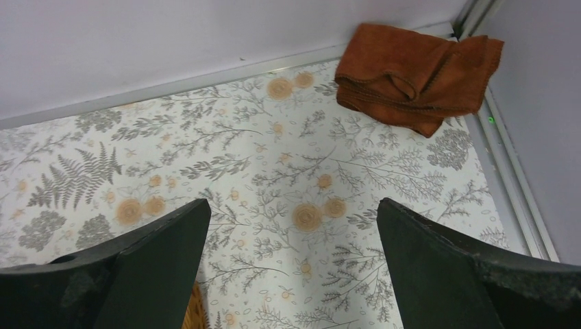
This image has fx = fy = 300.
**Question:** Does the rust-brown cloth near column 412, row 77 fit in 9 cm of space side to side? Write 1 for yes and 0 for no.
**Answer:** 0

**Question:** What's the camera depth reading for the rust-brown cloth near column 412, row 77? Answer in a sentence.
**Answer:** The image puts the rust-brown cloth near column 412, row 77 at a depth of 38.7 cm.

